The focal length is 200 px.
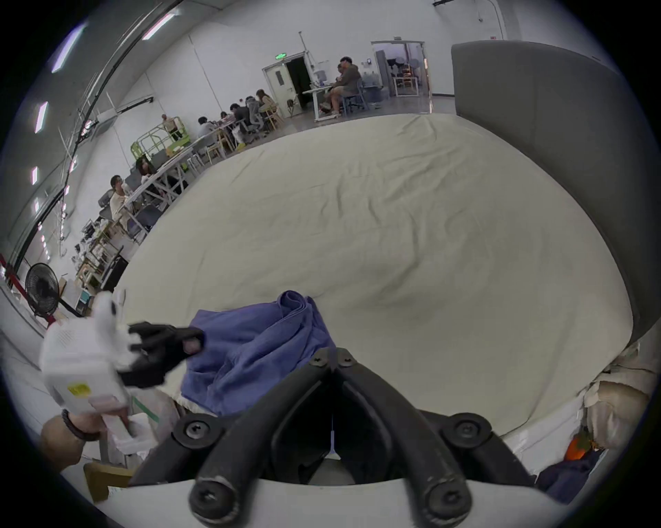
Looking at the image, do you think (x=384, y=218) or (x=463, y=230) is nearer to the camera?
(x=463, y=230)

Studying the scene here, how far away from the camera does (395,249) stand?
326 mm

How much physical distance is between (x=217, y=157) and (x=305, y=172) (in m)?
5.44

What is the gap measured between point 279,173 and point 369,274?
56.7 centimetres

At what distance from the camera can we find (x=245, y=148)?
367.6cm

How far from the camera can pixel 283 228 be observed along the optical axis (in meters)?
0.44

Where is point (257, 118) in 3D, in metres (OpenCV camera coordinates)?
(-1.661, -3.327, 3.454)

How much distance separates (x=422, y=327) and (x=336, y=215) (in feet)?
0.95

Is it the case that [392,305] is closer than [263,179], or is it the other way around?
[392,305]

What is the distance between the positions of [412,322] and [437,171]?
1.409ft

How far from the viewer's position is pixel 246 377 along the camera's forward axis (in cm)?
17.1

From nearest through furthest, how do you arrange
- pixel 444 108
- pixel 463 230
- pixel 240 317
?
pixel 240 317, pixel 463 230, pixel 444 108

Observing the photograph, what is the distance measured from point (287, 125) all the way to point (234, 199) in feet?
16.08

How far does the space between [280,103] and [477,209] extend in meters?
7.16

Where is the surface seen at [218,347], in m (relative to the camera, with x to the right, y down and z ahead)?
(-0.157, 0.116, 0.229)

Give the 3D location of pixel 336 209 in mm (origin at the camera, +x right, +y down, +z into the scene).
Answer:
(14, -125, 434)

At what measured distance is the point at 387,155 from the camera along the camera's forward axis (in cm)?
55.8

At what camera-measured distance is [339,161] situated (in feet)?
1.98

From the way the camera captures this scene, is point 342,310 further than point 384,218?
No

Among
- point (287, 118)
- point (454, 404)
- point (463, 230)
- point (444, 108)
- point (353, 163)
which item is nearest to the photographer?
point (454, 404)

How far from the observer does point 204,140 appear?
187.0 centimetres

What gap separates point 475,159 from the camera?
0.45 meters

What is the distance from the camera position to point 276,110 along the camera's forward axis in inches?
163.77
